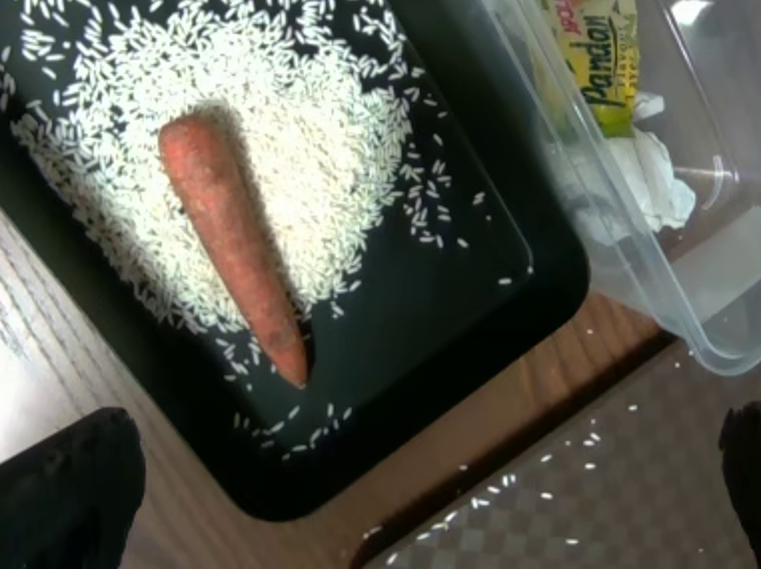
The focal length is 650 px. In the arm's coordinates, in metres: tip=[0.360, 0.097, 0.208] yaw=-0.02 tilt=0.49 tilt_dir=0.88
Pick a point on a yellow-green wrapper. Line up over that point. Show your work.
Yellow-green wrapper: pixel (586, 20)
Spot straight below the gripper: (278, 248)
Error right in the picture ≈ 0.130 m
Error up in the picture ≈ 0.104 m
Picture right, in the arm's axes = (cos(yaw), sin(yaw)) = (cos(-0.02), sin(-0.02)) = (1.000, -0.020)
Picture up, in the arm's axes = (-sin(yaw), cos(yaw)) = (0.020, 1.000)
Move = error right * picture right + error up * picture up = 0.130 * (1.000, -0.020) + 0.104 * (0.020, 1.000) = (0.132, 0.101) m
Target = tip + move = (0.360, 0.097) + (0.132, 0.101) = (0.492, 0.198) m
Length of the move = sqrt(0.132^2 + 0.101^2) = 0.166 m
Lined up before moving (within 0.02 m)? 0.166 >= 0.02, so no
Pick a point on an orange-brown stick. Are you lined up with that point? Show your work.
Orange-brown stick: pixel (234, 240)
Spot straight below the gripper: (278, 248)
Error right in the picture ≈ -0.020 m
Error up in the picture ≈ 0.008 m
Picture right, in the arm's axes = (cos(yaw), sin(yaw)) = (cos(-0.02), sin(-0.02)) = (1.000, -0.020)
Picture up, in the arm's axes = (-sin(yaw), cos(yaw)) = (0.020, 1.000)
Move = error right * picture right + error up * picture up = -0.020 * (1.000, -0.020) + 0.008 * (0.020, 1.000) = (-0.020, 0.008) m
Target = tip + move = (0.360, 0.097) + (-0.020, 0.008) = (0.340, 0.105) m
Length of the move = sqrt((-0.020)^2 + 0.008^2) = 0.022 m
Lined up (within 0.02 m)? 0.022 >= 0.02, so no
